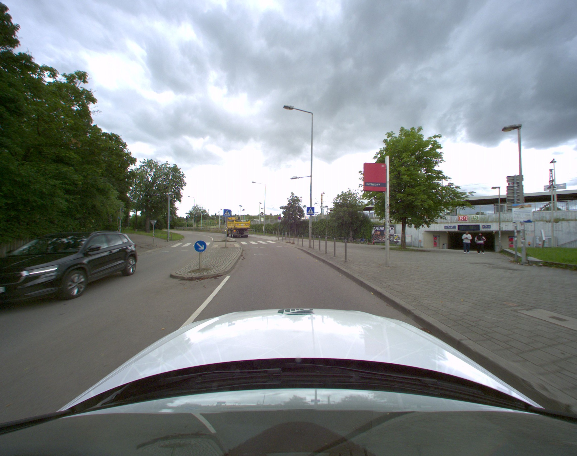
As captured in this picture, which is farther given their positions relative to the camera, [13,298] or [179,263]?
[179,263]

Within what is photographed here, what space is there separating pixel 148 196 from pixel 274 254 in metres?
37.9

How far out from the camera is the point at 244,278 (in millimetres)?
6611

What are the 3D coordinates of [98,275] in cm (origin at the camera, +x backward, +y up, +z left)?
(-606, -134, 545)

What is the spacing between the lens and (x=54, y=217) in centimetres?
1043

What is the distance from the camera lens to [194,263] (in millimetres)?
8939

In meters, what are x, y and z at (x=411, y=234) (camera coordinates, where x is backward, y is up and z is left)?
(-32.20, -1.09, -17.71)

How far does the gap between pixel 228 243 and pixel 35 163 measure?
14.5m

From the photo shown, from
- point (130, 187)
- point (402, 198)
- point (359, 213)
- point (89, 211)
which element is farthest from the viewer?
point (359, 213)

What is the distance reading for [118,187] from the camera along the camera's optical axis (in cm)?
1844

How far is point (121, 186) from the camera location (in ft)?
60.1

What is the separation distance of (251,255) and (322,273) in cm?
615

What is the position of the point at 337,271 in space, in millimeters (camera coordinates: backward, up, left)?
(-7687, -1555, -1593)

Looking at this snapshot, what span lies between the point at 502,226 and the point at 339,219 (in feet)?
71.7

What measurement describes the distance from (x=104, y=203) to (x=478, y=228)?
37685mm

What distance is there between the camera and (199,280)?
693 cm

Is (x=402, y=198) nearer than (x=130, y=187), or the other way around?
(x=402, y=198)

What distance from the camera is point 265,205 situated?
4282 centimetres

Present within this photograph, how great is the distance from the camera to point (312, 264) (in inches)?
360

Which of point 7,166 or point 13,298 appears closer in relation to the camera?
point 13,298

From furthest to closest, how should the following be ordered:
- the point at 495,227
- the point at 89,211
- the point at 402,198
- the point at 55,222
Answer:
the point at 495,227
the point at 402,198
the point at 89,211
the point at 55,222

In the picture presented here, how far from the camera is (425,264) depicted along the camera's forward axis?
27.6 ft

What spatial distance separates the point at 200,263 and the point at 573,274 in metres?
12.6
